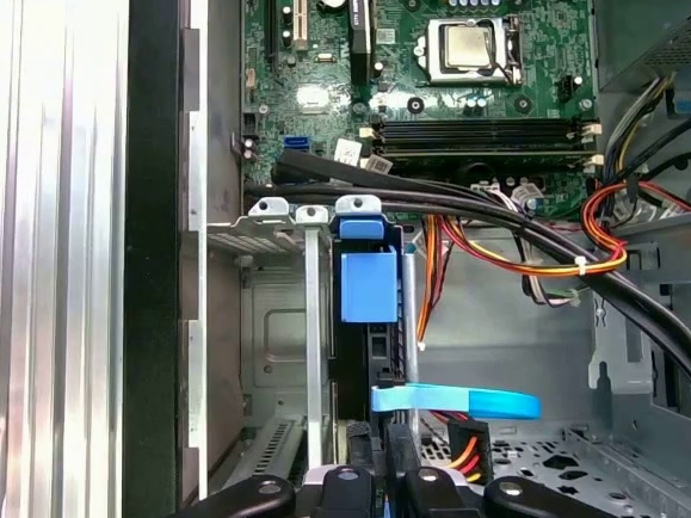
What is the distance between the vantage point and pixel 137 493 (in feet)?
0.518

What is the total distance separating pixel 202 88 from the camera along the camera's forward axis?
0.572 ft

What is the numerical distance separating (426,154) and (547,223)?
0.333 ft

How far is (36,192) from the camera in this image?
1.125ft

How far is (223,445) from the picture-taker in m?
0.258

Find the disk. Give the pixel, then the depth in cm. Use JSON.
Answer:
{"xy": [365, 359], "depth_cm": 18.1}

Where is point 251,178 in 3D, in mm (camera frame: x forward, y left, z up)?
(319, 63, 54)

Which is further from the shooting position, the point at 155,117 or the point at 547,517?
the point at 155,117

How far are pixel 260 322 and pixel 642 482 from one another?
0.782ft

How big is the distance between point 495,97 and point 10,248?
363 millimetres

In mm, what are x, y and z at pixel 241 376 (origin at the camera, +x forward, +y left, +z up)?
(325, 71, -81)

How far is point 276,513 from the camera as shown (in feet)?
0.319

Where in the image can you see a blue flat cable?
(452, 402)

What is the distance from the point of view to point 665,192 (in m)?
0.275

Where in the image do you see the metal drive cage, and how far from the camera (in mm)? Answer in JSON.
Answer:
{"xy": [273, 359], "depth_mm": 328}

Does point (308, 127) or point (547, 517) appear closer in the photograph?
point (547, 517)

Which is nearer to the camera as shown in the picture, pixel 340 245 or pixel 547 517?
pixel 547 517

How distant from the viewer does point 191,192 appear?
17.1 cm

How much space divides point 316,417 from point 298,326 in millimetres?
153

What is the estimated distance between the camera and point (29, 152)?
1.132 ft
